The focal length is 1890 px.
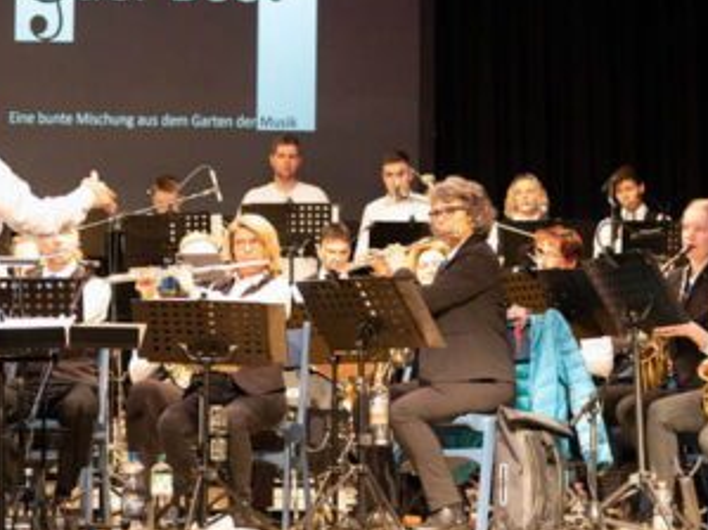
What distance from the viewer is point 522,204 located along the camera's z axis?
1029cm

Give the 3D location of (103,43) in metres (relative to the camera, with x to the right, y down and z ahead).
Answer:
(-1.50, -1.33, 11.22)

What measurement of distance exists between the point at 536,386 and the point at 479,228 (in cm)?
81

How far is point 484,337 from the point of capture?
702cm

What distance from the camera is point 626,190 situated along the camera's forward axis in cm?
1045

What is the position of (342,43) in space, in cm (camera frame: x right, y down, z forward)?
(-7, -133, 1132)

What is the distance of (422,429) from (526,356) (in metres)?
1.24

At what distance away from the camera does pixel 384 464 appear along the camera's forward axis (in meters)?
7.53

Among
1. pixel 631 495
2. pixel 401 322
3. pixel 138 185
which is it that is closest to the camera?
pixel 401 322

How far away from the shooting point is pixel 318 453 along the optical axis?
27.8ft

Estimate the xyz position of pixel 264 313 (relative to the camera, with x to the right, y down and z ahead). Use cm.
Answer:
(-31, 17, 657)

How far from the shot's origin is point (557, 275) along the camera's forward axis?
6.84 meters

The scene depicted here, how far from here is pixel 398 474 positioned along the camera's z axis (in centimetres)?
774

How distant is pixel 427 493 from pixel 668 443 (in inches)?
40.5

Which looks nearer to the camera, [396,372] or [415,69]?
[396,372]

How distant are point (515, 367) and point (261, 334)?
1250mm

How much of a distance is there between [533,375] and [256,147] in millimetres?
4075

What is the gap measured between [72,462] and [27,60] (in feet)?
13.6

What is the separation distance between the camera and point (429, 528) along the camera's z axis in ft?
22.1

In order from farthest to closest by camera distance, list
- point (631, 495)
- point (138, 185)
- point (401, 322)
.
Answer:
1. point (138, 185)
2. point (631, 495)
3. point (401, 322)

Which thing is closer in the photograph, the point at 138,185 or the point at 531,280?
the point at 531,280

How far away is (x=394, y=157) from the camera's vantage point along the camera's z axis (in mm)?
10667

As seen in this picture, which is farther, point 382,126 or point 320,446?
point 382,126
